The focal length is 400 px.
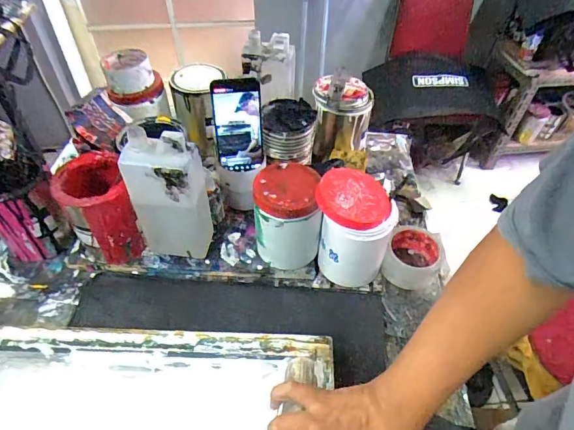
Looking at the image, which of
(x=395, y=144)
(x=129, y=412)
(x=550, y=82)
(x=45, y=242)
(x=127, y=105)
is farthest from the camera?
(x=550, y=82)

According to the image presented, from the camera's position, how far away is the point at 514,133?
1.995 metres

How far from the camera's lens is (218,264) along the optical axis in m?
0.644

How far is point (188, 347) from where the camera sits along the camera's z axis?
0.516 metres

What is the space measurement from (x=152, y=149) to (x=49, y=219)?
244 mm

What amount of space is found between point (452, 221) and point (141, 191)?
6.279ft

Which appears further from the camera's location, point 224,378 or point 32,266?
point 32,266

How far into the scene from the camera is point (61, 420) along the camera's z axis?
51.6cm

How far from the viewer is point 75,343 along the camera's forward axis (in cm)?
51.5

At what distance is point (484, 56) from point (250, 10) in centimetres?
120.7

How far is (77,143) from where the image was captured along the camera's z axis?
2.096 feet

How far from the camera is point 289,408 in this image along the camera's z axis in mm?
406

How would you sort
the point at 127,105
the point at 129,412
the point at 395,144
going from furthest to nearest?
1. the point at 395,144
2. the point at 127,105
3. the point at 129,412

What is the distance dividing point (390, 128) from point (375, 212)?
160.3cm

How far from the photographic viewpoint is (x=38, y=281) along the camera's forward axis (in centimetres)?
64.4

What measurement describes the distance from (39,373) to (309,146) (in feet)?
1.751

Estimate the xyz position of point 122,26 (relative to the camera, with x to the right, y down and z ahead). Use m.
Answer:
(-0.837, -0.963, 2.018)

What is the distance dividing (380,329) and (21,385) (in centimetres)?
50.5

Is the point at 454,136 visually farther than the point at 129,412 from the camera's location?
Yes

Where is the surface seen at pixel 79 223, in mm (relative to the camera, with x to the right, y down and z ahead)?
(-299, 12, 571)

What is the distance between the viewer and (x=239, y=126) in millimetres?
650

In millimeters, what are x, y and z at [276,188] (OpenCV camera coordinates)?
(-14, -37, 552)

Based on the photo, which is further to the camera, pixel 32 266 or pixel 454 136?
pixel 454 136
